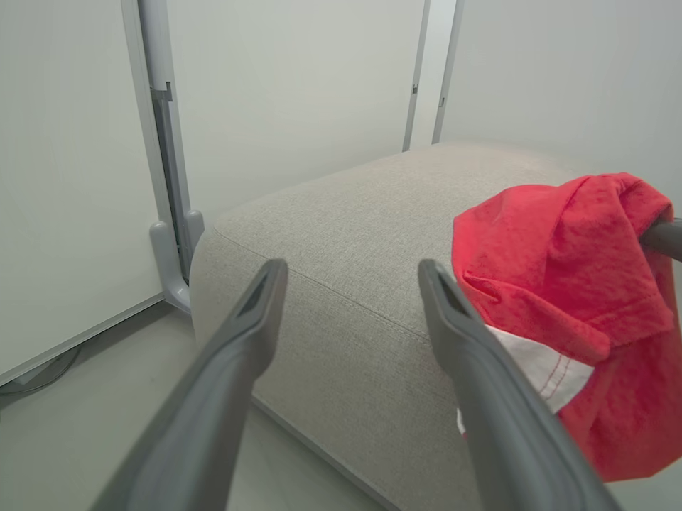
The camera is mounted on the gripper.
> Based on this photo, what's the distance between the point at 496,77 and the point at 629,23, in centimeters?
40.7 centimeters
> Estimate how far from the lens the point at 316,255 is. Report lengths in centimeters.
41.9 centimeters
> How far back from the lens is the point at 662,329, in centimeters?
15.7 centimeters
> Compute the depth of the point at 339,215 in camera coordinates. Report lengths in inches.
19.1 inches
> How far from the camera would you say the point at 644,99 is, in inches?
36.9 inches
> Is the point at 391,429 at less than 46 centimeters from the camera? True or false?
true
